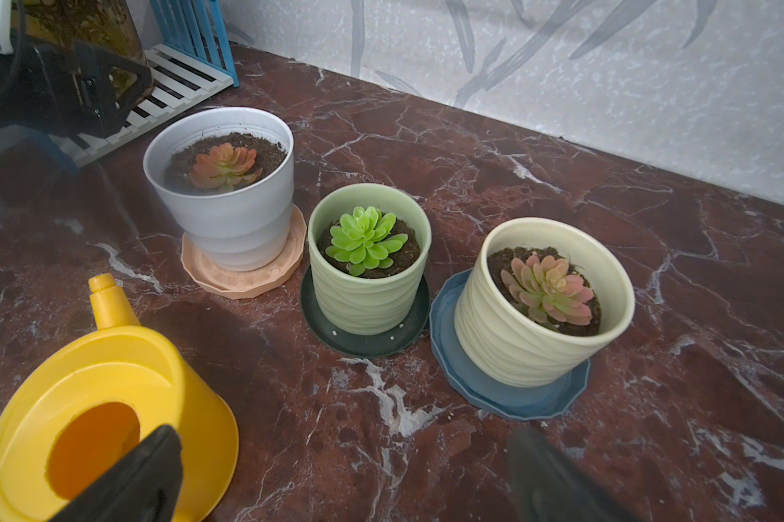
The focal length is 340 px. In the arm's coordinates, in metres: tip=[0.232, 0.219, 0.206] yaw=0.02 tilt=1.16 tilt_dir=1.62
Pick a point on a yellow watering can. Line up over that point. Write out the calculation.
Yellow watering can: at (106, 412)
Where the gripper would land: (356, 509)
Gap right in the picture ≈ -0.134 m
Gap up in the picture ≈ 0.031 m
Picture right, in the arm's axes = (cos(yaw), sin(yaw)) = (cos(0.02), sin(0.02)) = (1.000, 0.020)
Picture up, in the arm's axes = (-sin(yaw), cos(yaw)) = (-0.020, 1.000)
Move = gap right · picture right + gap up · picture up = -0.134 · (1.000, 0.020) + 0.031 · (-0.020, 1.000) = (-0.135, 0.028) m
New position = tip + move = (0.232, 0.219) + (-0.135, 0.028) = (0.097, 0.247) m
Length of the move = √((-0.135)² + 0.028²) = 0.138 m
Lined up to begin with (within 0.02 m)? 0.138 ≥ 0.02, so no
